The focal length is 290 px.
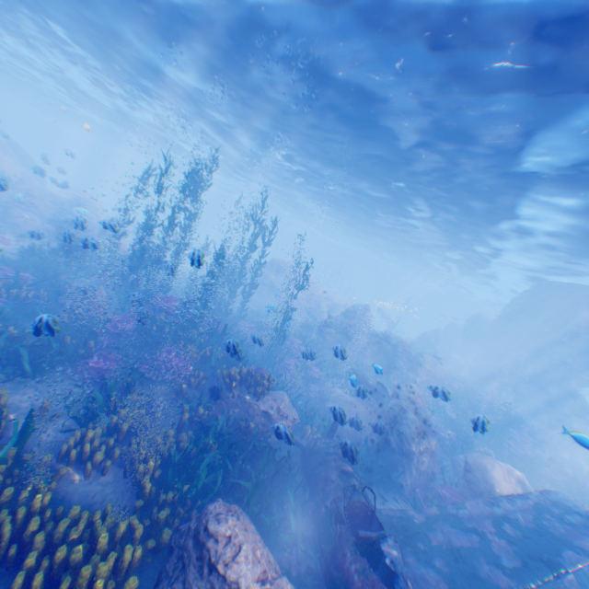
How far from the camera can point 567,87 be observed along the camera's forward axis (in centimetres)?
789

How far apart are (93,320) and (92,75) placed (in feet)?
74.4

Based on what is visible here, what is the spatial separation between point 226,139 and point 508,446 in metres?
28.8

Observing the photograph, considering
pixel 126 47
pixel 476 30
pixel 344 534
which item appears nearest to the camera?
pixel 344 534

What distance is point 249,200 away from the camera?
54.0m

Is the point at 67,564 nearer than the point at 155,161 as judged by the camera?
Yes

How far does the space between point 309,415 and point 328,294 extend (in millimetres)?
20451

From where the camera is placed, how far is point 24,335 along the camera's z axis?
8.87 meters

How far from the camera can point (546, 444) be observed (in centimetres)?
2142

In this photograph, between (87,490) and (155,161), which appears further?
(155,161)

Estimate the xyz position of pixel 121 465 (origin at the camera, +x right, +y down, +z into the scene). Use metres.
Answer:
(-3.84, 3.80, 6.55)

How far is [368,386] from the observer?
49.8ft

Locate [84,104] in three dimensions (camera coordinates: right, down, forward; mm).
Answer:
(-23787, -21497, 33312)

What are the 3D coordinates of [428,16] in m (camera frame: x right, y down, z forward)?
(3.43, -7.13, 7.54)

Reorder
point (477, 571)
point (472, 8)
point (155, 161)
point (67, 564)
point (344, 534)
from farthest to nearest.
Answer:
point (155, 161)
point (472, 8)
point (477, 571)
point (344, 534)
point (67, 564)

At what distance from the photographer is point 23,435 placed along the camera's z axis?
17.9 feet

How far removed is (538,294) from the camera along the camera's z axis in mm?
26797

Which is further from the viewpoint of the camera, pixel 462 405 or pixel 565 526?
pixel 462 405

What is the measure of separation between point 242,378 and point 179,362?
7.47ft

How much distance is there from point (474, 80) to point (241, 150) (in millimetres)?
20569

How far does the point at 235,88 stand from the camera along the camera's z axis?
15430mm

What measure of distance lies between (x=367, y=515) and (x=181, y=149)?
39.7m
